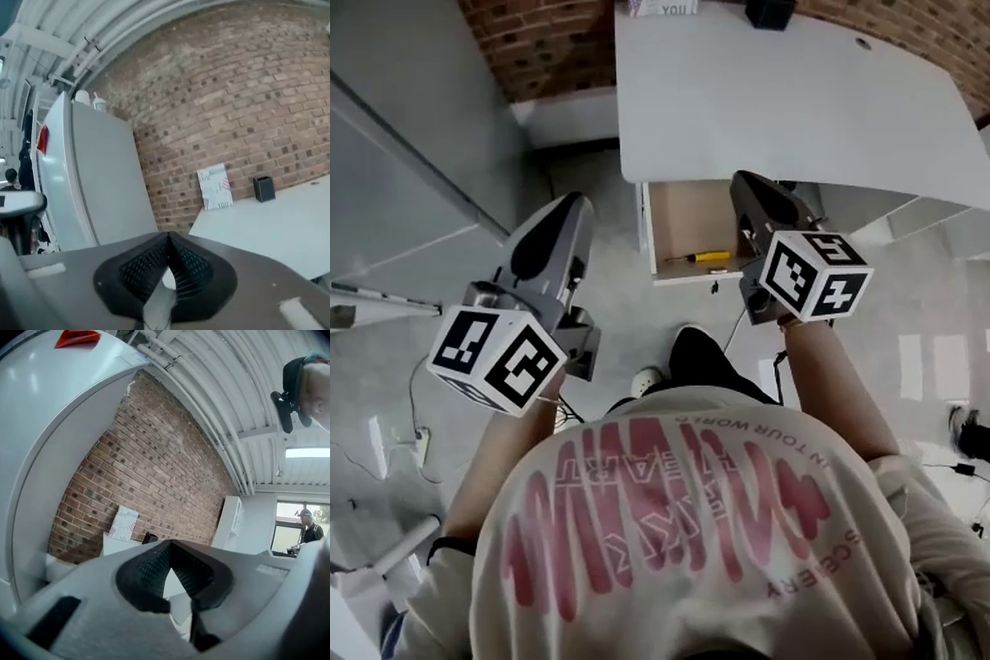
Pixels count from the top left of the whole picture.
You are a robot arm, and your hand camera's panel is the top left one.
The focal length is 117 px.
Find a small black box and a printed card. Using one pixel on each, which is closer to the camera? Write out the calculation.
Small black box: at (264, 188), depth ≈ 51.0 cm
Printed card: at (215, 187), depth ≈ 67.7 cm
Comparison: 51.0 < 67.7
Closer: small black box
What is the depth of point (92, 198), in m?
0.458
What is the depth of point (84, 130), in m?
0.475
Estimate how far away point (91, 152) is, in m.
0.499
